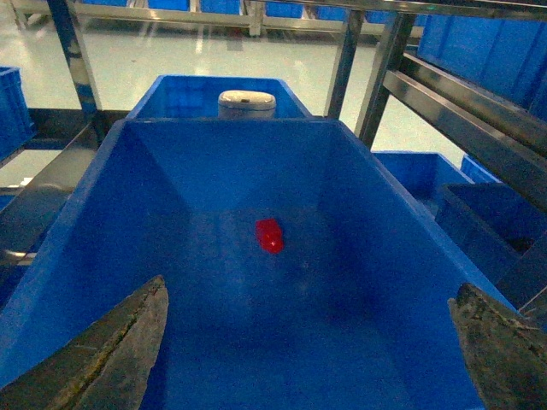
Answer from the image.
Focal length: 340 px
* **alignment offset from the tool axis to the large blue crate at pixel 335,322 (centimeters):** right by 6, down by 28
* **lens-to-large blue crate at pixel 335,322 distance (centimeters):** 44
